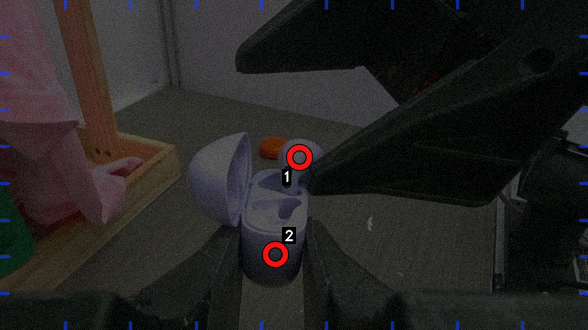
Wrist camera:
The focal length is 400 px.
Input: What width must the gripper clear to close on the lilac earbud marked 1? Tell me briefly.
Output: Looks like 1.2 cm.
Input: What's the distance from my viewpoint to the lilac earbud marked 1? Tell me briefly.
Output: The lilac earbud marked 1 sits about 14.0 cm away.
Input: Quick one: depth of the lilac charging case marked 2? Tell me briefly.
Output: The lilac charging case marked 2 sits about 11.9 cm away.
